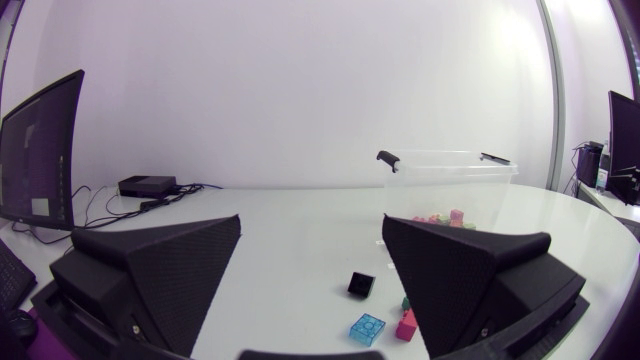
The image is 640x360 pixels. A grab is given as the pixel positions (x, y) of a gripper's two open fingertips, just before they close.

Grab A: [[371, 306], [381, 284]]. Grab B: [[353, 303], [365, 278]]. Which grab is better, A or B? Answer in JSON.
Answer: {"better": "B", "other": "slips"}

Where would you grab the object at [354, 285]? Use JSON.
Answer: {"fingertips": [[339, 283], [382, 294]]}

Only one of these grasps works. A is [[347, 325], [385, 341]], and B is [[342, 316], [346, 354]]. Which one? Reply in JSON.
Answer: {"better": "A", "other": "slips"}

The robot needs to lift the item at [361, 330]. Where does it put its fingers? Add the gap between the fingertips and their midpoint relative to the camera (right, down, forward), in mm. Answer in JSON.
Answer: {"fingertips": [[350, 322], [386, 340]], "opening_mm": 54, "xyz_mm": [70, 206, 215]}

